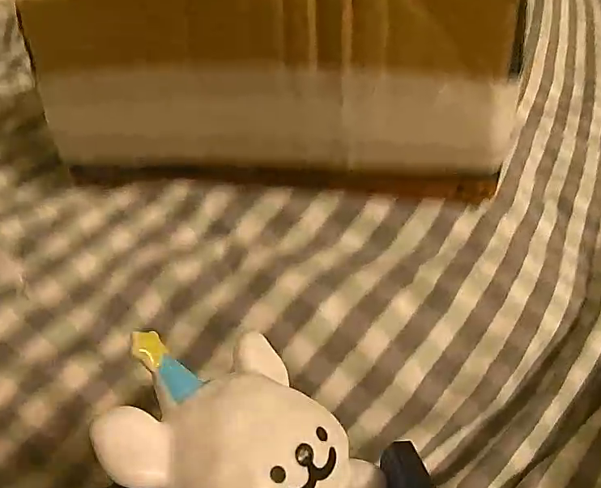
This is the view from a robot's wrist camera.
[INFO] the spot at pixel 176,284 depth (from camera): 7.3 inches
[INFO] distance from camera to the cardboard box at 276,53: 7.2 inches
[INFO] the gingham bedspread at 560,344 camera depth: 7.5 inches
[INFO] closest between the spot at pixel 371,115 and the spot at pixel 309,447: the spot at pixel 309,447
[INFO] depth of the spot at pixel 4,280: 6.5 inches
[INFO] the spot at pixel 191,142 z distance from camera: 8.5 inches
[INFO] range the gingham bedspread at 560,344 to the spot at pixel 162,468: 6.8 inches
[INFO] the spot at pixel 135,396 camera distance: 6.5 inches
